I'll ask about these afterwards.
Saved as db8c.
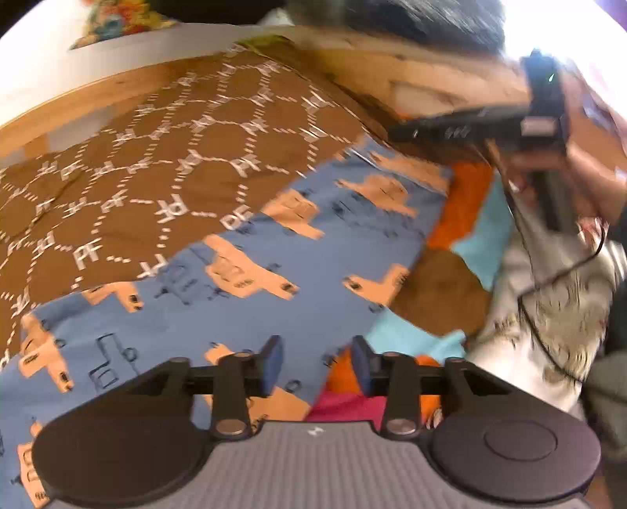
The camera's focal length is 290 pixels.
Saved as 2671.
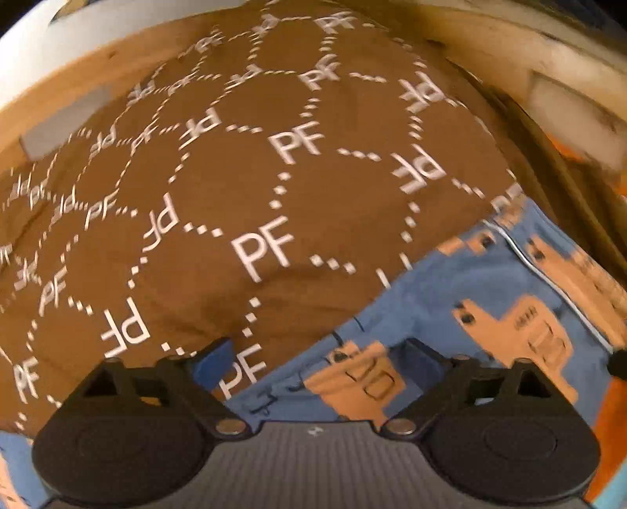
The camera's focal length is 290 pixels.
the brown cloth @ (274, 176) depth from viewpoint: 168 mm.
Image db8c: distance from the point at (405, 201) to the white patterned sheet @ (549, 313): 191 mm.
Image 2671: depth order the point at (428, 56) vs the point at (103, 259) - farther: The point at (428, 56).
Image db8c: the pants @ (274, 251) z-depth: 260 mm.
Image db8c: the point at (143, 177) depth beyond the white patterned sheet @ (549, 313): 74 mm.
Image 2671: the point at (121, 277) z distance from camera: 153 mm.
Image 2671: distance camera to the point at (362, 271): 150 mm.
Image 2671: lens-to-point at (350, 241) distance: 154 mm.
